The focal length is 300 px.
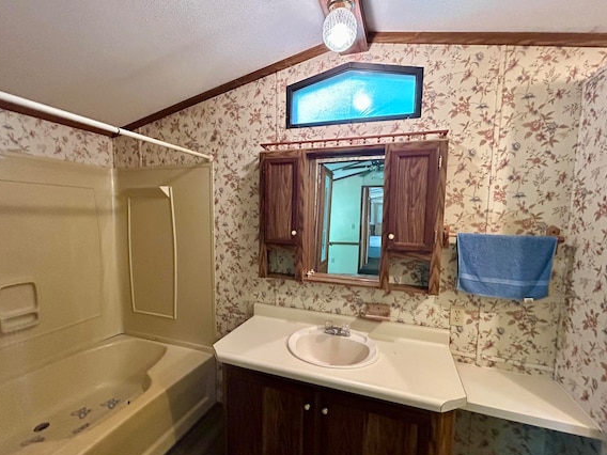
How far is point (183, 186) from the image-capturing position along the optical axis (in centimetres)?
212

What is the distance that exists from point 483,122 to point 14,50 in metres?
2.21

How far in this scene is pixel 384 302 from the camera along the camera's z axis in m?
1.69

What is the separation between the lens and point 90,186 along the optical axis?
7.09 feet

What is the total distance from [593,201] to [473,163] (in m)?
0.49

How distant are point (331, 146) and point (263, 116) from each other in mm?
516

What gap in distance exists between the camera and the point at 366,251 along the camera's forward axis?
1.69 metres

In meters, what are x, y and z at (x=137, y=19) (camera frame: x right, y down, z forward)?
(-0.73, -0.90, 1.32)

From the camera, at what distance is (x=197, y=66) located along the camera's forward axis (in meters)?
1.71

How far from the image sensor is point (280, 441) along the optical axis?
141 centimetres

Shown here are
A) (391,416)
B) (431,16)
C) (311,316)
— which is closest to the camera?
(391,416)

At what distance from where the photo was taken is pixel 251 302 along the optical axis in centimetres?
199

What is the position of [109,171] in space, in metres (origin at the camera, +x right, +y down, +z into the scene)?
(-1.51, -0.43, 2.30)

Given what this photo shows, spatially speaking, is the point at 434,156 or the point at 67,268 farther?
the point at 67,268

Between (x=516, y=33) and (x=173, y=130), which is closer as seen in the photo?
(x=516, y=33)

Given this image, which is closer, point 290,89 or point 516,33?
point 516,33

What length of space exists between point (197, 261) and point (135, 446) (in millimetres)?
1108

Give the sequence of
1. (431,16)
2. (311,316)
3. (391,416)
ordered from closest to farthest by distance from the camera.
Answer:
1. (391,416)
2. (431,16)
3. (311,316)

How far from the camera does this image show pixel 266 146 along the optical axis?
1.87m

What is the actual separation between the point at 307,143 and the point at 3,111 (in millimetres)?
1762

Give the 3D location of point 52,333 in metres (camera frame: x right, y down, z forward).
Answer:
(-1.66, 0.71, 1.91)

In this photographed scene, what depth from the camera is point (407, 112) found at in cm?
164

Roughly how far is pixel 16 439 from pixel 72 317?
71cm
